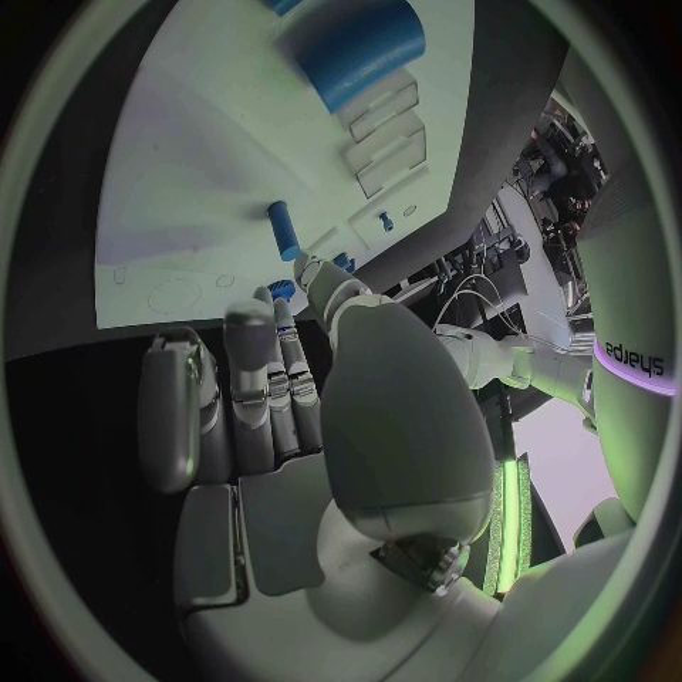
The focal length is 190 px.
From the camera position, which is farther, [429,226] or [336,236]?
[429,226]

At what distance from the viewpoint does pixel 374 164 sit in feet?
0.42

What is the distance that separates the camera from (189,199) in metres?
0.10

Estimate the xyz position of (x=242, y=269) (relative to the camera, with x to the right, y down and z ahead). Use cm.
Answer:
(-10.6, -6.5, 19.8)

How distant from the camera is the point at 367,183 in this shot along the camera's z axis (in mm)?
147

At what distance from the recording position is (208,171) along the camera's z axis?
0.09 meters

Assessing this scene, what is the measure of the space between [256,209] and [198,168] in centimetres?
6.0

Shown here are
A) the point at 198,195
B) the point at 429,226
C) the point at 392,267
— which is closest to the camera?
the point at 198,195

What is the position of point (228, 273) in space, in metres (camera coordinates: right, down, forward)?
(-0.119, -0.060, 0.189)

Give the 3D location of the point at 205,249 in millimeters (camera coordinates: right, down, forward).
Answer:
(-116, -65, 141)

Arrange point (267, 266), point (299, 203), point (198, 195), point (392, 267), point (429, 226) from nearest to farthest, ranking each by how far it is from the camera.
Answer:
1. point (198, 195)
2. point (299, 203)
3. point (267, 266)
4. point (429, 226)
5. point (392, 267)

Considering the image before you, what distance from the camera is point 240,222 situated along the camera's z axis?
0.460 ft

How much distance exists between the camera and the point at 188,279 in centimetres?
15.8

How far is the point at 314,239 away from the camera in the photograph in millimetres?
218

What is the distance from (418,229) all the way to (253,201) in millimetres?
322

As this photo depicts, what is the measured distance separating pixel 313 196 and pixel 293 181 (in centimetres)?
2.9

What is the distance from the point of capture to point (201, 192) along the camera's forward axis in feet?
0.32

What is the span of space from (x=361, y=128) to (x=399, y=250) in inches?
12.90

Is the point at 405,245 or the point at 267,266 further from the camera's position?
the point at 405,245

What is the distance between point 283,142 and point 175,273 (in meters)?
0.14

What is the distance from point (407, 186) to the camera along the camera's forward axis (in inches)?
7.47

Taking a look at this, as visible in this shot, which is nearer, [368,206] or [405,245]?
[368,206]

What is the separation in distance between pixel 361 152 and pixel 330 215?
0.258ft
